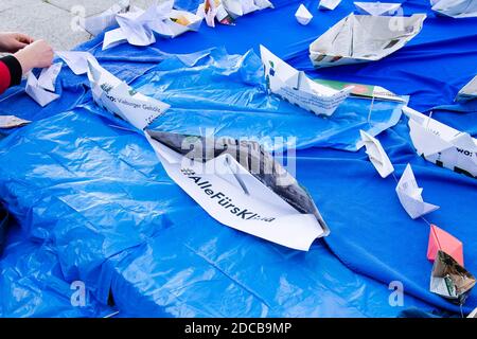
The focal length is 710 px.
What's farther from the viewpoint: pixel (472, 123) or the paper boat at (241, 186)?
pixel (472, 123)
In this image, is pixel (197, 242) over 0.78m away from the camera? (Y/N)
Y
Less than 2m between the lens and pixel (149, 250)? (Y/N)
Y
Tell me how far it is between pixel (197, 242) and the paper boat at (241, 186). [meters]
roughly 0.14m
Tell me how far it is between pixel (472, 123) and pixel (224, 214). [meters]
roughly 0.63m
